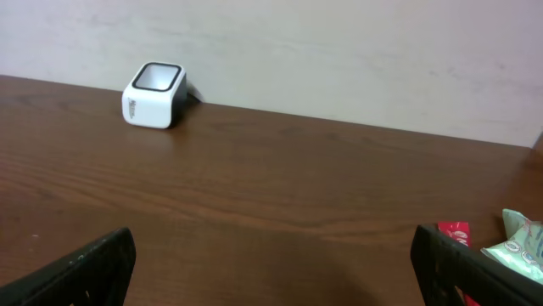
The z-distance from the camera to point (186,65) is 57 cm.
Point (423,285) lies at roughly 9 cm from the camera.
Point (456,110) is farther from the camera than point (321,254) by 28 cm.
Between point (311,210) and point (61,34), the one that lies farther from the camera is point (61,34).
